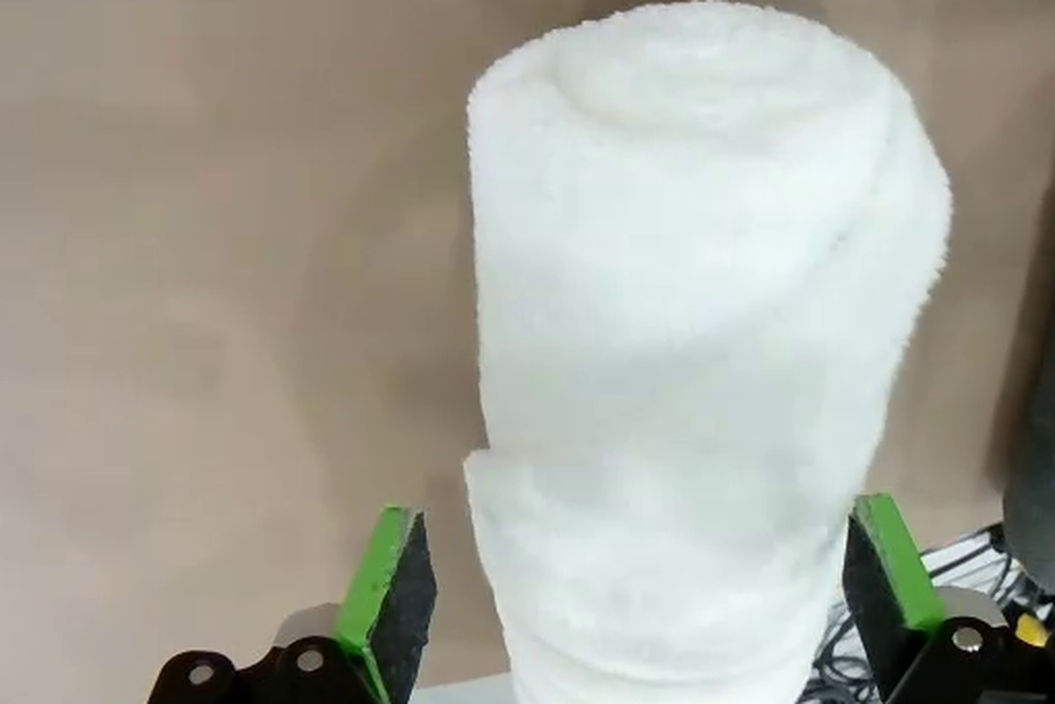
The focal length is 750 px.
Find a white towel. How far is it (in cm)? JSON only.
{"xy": [691, 342], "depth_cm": 10.6}
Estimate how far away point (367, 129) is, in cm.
14.9
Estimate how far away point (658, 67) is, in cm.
10.5
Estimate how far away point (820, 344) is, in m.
0.11
